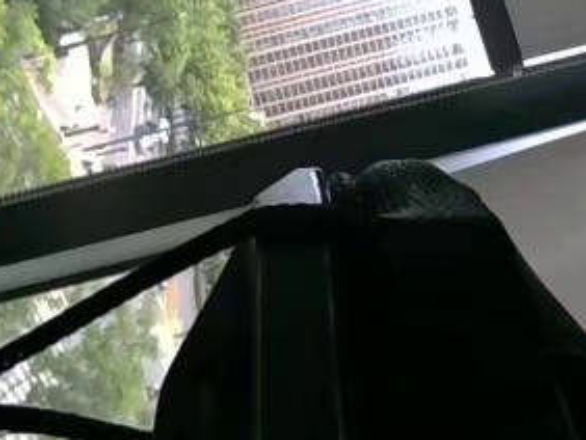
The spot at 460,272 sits 6.9 cm from the camera.
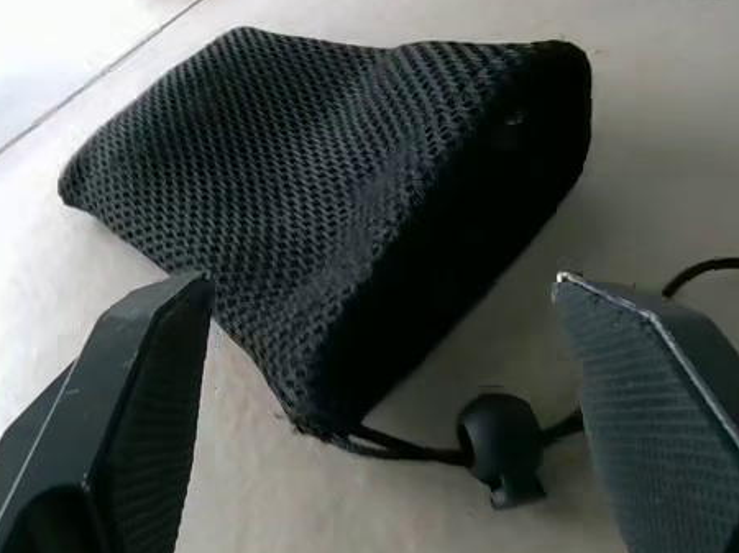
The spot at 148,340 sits 7.3 cm from the camera.
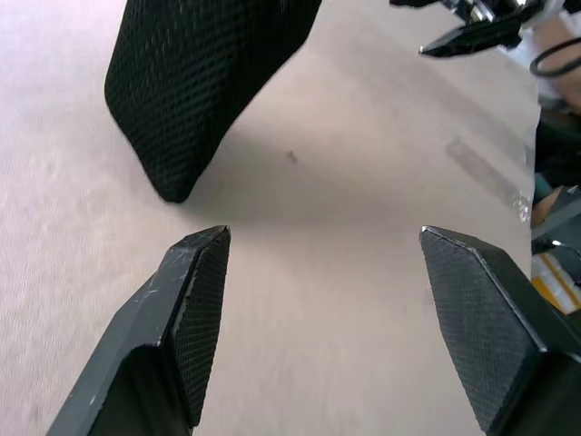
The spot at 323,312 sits 17.1 cm from the camera.
